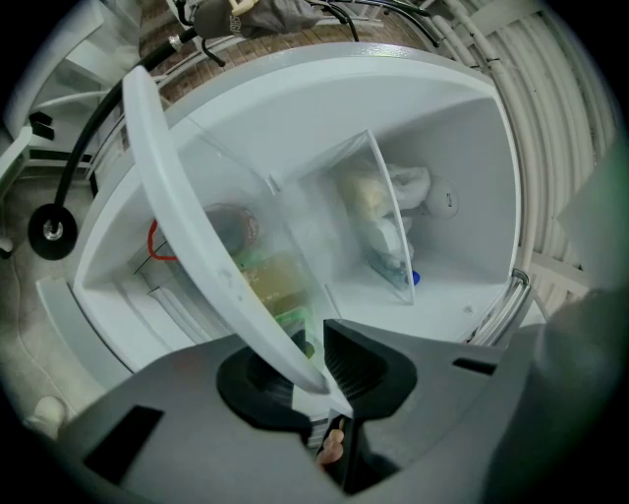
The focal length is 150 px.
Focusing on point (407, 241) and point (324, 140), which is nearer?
point (324, 140)

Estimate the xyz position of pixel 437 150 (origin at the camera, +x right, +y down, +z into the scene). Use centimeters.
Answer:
(30.0, -24.5, 25.5)

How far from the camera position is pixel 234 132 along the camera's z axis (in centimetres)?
10.2

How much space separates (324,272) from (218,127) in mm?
537

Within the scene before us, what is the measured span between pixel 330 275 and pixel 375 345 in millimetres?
528

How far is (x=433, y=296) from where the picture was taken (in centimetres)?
31.6

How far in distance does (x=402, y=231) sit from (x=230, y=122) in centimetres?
30.7

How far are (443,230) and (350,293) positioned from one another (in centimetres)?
36.1

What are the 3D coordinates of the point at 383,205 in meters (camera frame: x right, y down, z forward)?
(0.183, -0.121, 0.361)

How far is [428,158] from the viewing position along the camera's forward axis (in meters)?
0.295

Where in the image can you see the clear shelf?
(187, 217)

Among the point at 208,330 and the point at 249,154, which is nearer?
the point at 249,154

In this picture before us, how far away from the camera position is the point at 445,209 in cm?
32.0

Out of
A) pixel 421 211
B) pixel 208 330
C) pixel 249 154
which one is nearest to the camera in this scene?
pixel 249 154

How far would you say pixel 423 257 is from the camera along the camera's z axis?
0.452 meters

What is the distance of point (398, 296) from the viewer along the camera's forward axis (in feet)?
1.237

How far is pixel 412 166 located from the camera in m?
0.351

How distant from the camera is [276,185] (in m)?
0.336
